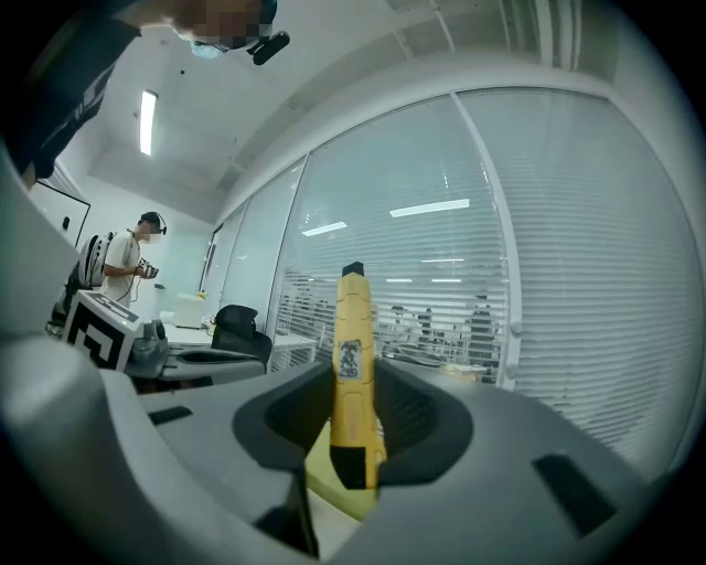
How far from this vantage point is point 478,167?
1.420ft

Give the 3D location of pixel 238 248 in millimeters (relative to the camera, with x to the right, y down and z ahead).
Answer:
(-1125, -303, 1421)

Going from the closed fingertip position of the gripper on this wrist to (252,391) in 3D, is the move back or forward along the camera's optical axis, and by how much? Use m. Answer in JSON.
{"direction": "back", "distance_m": 0.052}

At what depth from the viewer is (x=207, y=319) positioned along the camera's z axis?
44.99 inches

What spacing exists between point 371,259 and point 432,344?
0.349 metres

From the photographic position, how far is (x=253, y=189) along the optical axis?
1.617m

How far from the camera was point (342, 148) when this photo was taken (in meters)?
0.871

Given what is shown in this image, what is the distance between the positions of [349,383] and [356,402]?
0.013 m

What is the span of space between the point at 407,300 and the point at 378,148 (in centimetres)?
75.7

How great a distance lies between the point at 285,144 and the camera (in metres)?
1.483

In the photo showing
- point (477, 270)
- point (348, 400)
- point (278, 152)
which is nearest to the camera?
point (348, 400)

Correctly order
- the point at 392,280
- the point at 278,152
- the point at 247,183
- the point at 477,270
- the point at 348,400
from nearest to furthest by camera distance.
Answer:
the point at 348,400, the point at 477,270, the point at 392,280, the point at 278,152, the point at 247,183

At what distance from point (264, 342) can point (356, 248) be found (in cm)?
67.2

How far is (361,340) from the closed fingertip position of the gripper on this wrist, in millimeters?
17

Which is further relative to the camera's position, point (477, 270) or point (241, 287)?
point (241, 287)

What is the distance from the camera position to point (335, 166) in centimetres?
85.6

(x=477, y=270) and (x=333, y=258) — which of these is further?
(x=333, y=258)

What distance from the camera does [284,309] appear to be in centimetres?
82.2

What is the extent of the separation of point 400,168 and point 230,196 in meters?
3.191

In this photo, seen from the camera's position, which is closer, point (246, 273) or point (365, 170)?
point (365, 170)

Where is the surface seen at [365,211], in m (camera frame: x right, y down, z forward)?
(0.048, -0.286, 0.663)

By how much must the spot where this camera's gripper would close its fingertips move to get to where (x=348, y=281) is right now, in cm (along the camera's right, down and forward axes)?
(0.2, -5.1, 2.7)

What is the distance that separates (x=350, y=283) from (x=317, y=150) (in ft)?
4.439

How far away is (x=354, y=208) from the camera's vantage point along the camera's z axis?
2.296 ft

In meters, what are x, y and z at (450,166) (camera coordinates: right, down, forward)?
(0.356, -0.420, 0.492)

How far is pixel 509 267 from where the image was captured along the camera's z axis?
346 mm

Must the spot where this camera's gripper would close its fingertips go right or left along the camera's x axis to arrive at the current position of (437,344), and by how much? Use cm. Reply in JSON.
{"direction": "right", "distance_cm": 24.2}
